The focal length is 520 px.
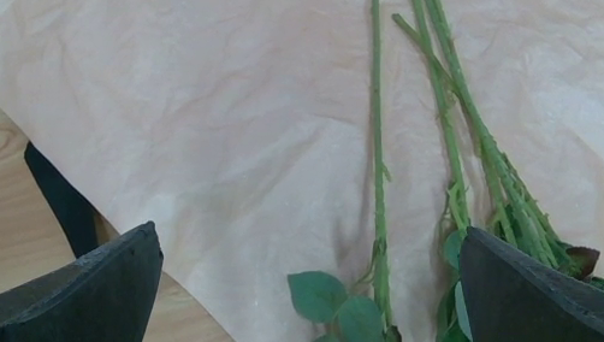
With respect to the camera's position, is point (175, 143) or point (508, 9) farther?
point (508, 9)

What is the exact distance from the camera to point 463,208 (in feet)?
1.09

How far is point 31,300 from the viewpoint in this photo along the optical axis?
9.1 centimetres

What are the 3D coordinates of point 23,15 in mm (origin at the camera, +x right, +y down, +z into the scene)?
(-191, -107, 360)

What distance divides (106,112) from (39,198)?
7.2 cm

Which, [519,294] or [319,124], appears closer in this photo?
[519,294]

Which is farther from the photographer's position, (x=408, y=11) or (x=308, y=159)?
(x=408, y=11)

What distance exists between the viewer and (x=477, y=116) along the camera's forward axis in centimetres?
35.0

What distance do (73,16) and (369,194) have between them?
0.23 meters

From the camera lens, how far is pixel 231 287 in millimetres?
329

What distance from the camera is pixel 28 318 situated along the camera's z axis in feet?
0.27

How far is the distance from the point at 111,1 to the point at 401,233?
25.2 cm

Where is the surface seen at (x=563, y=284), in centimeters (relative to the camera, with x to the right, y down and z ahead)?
(5.1, 2.2, 9.9)

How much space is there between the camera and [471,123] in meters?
0.35

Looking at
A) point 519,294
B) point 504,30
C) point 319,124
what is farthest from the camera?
point 504,30

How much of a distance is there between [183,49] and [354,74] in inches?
4.61

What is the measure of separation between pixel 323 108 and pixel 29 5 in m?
0.21

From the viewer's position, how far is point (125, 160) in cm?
32.1

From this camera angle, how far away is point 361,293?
33.0 centimetres

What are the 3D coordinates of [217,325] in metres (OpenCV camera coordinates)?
(-0.053, 0.097, 0.327)

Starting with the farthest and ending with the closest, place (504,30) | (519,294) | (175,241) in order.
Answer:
(504,30) > (175,241) > (519,294)

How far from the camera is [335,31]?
368mm

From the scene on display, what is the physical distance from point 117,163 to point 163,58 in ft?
0.26
